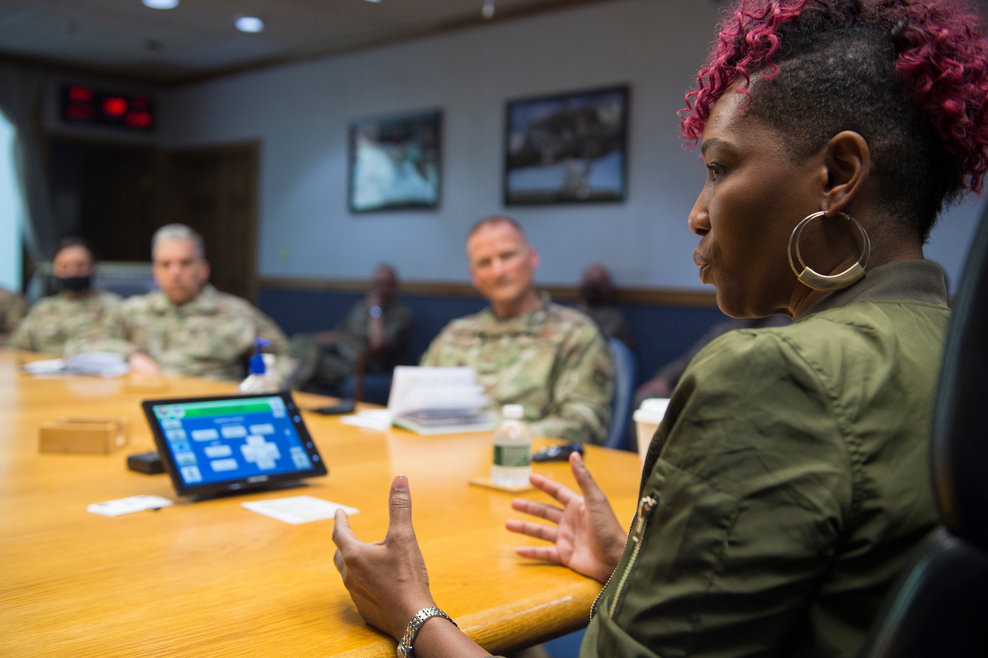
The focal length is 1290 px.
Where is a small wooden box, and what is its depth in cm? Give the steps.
Pixel: (84, 435)
Endpoints: (38, 438), (129, 433)
Size in pixels = √((129 - 38)² + (438 - 433)²) = 91 px
Physical size ≈ 21.3 cm
Distance = focal length × physical size / size in pixels = 1290 × 21.3 / 91 = 301.9 cm
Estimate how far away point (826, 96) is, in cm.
181.7
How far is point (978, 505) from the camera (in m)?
1.494
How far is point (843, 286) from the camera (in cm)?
184.6
